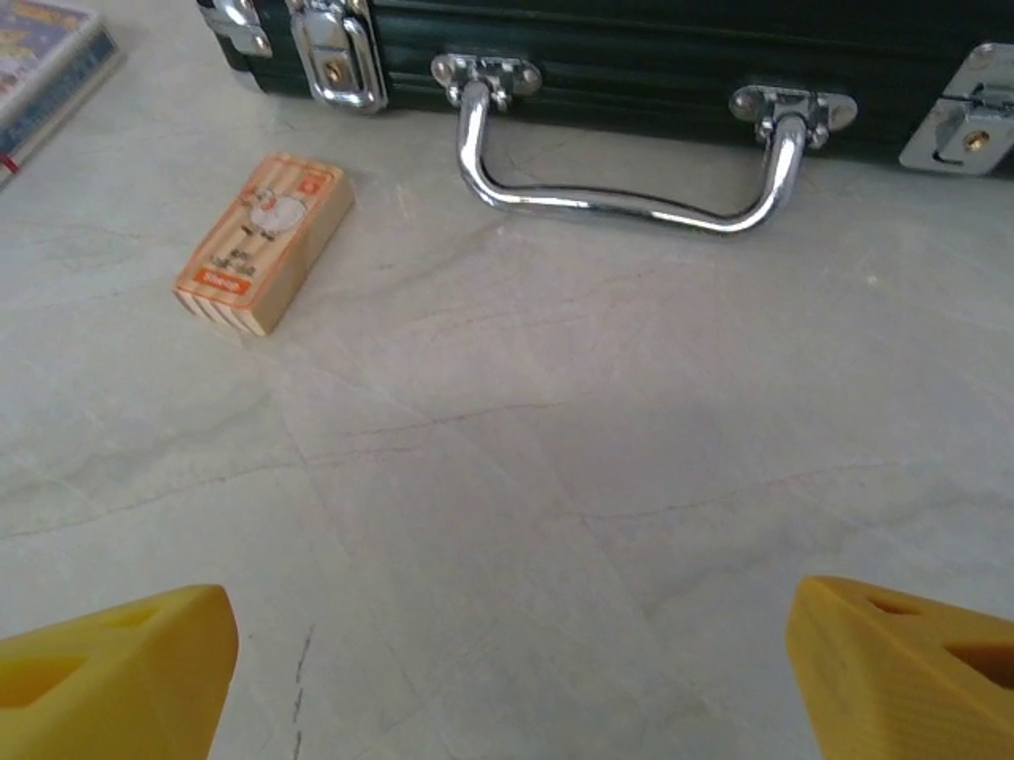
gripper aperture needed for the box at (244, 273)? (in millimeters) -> 32
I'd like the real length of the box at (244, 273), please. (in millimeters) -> 61
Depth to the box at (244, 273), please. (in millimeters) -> 184
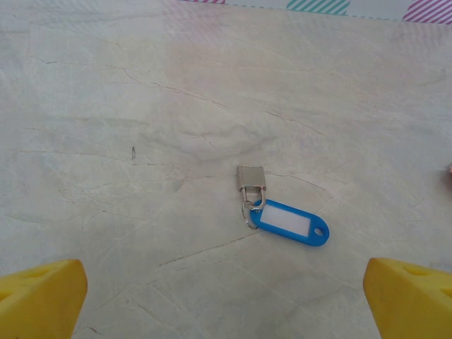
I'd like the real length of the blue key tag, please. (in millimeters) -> 46
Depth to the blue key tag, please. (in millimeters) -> 167
